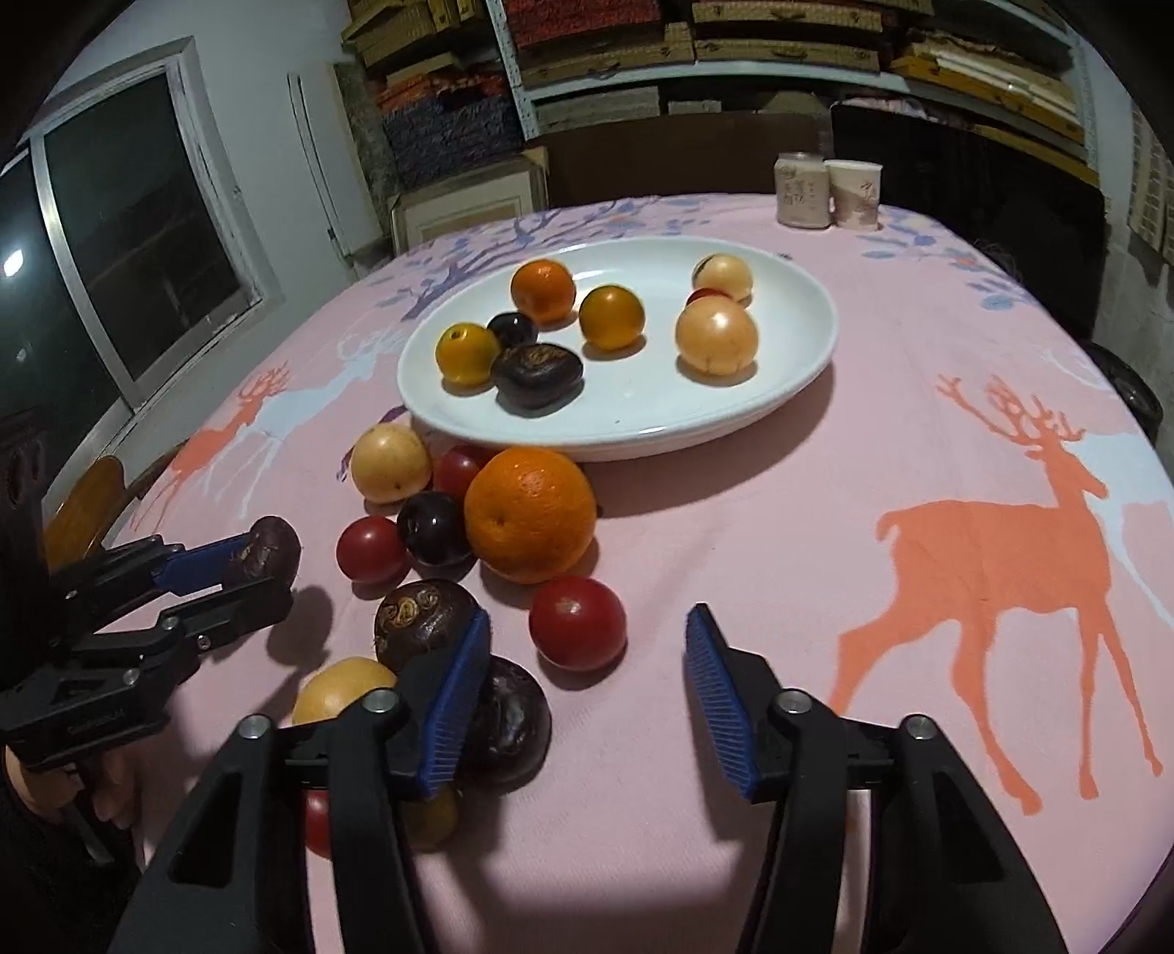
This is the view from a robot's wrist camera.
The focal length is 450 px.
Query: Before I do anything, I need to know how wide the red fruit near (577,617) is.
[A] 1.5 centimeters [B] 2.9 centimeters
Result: [B]
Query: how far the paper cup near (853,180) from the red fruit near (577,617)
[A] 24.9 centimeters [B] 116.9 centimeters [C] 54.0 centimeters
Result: [C]
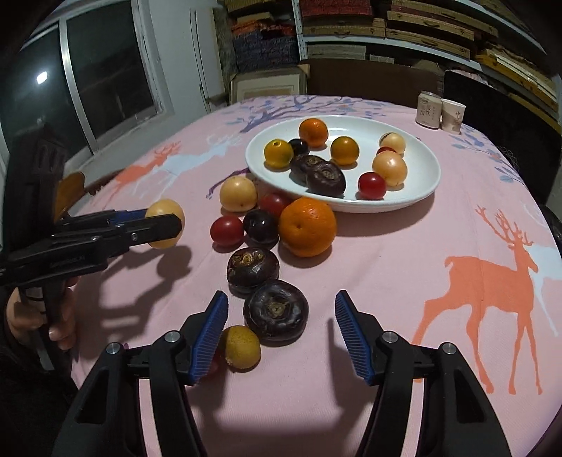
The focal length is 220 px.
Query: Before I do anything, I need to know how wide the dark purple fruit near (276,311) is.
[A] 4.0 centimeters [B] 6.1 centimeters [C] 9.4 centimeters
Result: [A]
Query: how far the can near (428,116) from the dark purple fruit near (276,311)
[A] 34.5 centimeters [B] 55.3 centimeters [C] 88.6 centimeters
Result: [B]
